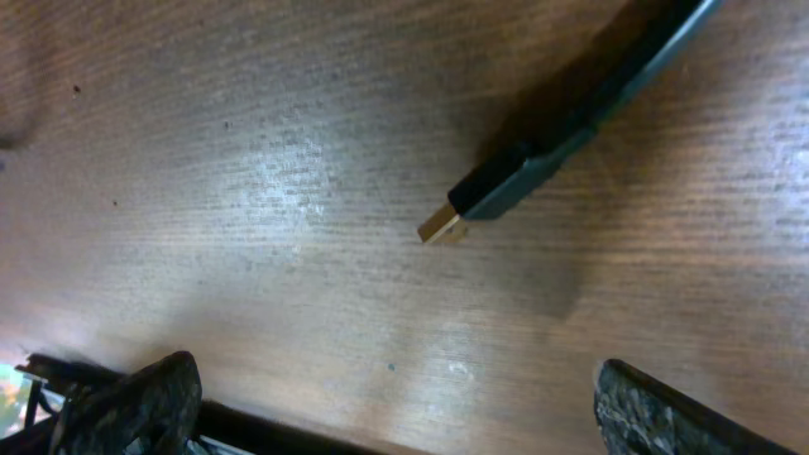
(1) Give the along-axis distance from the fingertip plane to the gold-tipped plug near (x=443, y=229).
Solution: Approximately 0.008 meters.
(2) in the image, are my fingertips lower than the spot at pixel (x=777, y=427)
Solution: No.
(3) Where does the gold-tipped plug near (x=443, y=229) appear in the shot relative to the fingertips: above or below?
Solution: Above.
